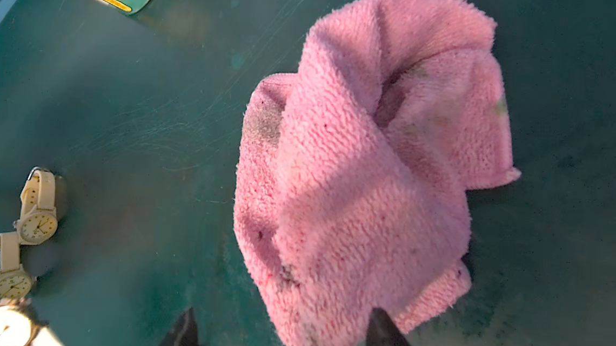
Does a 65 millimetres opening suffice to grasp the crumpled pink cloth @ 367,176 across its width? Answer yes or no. no
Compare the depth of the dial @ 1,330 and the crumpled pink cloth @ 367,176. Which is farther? That's the dial.
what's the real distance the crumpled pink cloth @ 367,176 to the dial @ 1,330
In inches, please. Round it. Just about 8 inches.
